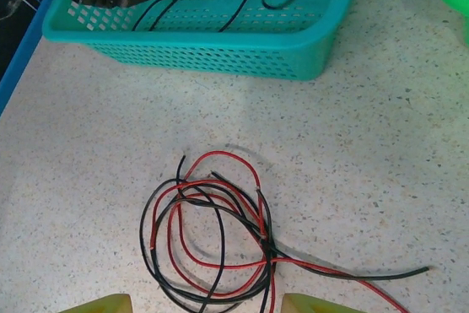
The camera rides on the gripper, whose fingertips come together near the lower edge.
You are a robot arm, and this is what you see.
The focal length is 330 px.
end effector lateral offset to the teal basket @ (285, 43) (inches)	2.2 right
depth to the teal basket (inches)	9.1
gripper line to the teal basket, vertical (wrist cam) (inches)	2.4 up
